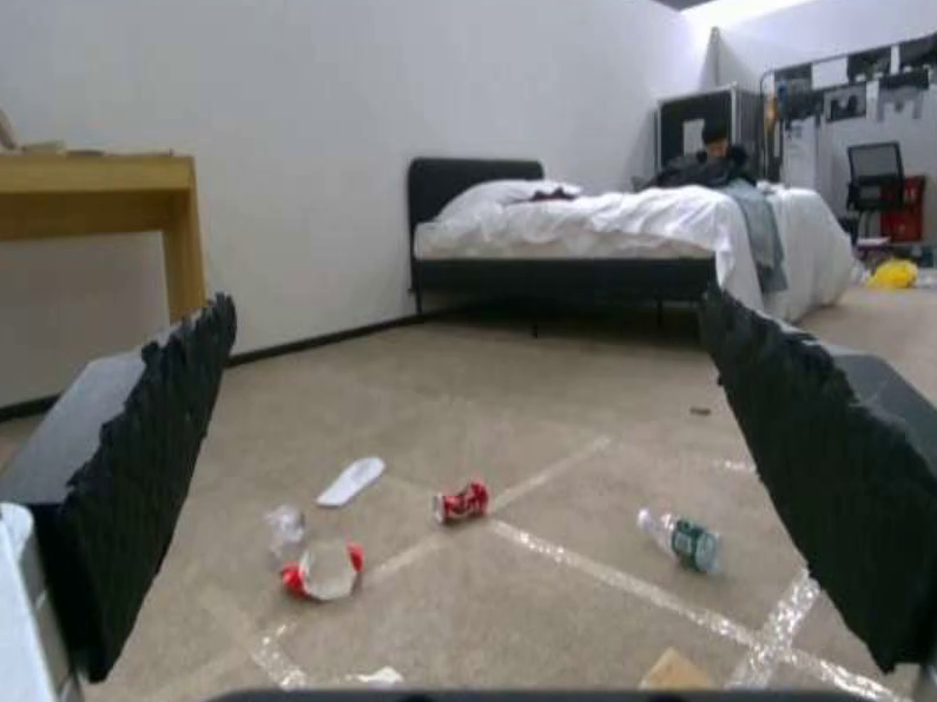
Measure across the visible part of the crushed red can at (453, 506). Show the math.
Real size ~ 13.1 cm
Edges: (433, 513), (488, 495)
Apparent size = sqrt((488 - 433)**2 + (513 - 495)**2) = 58 px
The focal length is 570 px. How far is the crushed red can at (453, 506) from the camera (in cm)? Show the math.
Depth = focal length * real size / apparent size = 570 * 13.1 / 58 = 128.7 cm
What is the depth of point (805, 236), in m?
2.929
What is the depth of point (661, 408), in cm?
189.8
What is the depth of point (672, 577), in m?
1.030
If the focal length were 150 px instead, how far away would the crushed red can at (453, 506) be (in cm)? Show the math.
Depth = focal length * real size / apparent size = 150 * 13.1 / 58 = 33.9 cm
